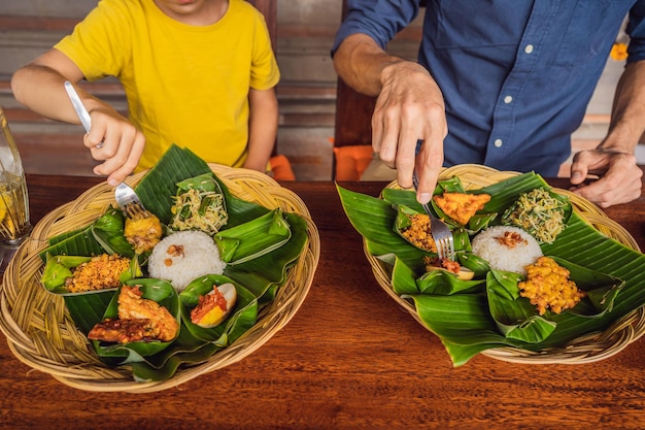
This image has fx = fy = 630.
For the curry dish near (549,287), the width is 6.0 cm.
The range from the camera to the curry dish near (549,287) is 64.2 cm.
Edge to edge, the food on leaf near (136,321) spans 5.1 cm.
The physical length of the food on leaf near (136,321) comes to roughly 8.2 cm.
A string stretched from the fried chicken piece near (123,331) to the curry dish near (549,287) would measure 41.9 cm.
